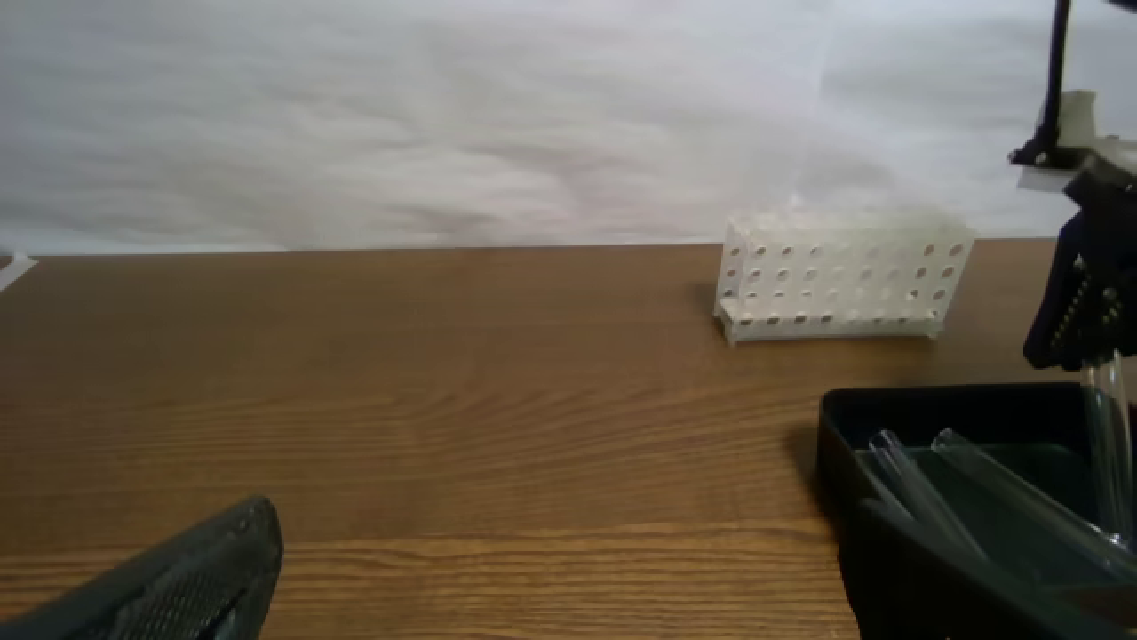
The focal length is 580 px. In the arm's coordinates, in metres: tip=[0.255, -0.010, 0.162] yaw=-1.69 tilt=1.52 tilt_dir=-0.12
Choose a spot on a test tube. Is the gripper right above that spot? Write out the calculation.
Test tube: at (1111, 418)
Going straight down, the gripper lands: below the image
Error right in the image ≈ 0.287 m
Error up in the image ≈ 0.194 m
Image right, in the arm's axes = (cos(yaw), sin(yaw)) = (cos(-1.69), sin(-1.69)) = (-0.119, -0.993)
Image up, in the arm's axes = (-sin(yaw), cos(yaw)) = (0.993, -0.119)
Move = error right · image right + error up · image up = 0.287 · (-0.119, -0.993) + 0.194 · (0.993, -0.119) = (0.158, -0.308) m
Goal = tip + move = (0.255, -0.010) + (0.158, -0.308) = (0.413, -0.318) m
Distance to move = √(0.158² + (-0.308)²) = 0.346 m
Lined up (within 0.02 m)? 0.346 ≥ 0.02, so no
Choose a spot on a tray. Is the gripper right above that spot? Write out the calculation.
Tray: at (853, 464)
Going straight down, the gripper lands: below the image
Error right in the image ≈ 0.146 m
Error up in the image ≈ 0.169 m
Image right, in the arm's axes = (cos(yaw), sin(yaw)) = (cos(-1.69), sin(-1.69)) = (-0.119, -0.993)
Image up, in the arm's axes = (-sin(yaw), cos(yaw)) = (0.993, -0.119)
Move = error right · image right + error up · image up = 0.146 · (-0.119, -0.993) + 0.169 · (0.993, -0.119) = (0.150, -0.165) m
Goal = tip + move = (0.255, -0.010) + (0.150, -0.165) = (0.405, -0.175) m
Distance to move = √(0.150² + (-0.165)²) = 0.223 m
Lined up (within 0.02 m)? 0.223 ≥ 0.02, so no
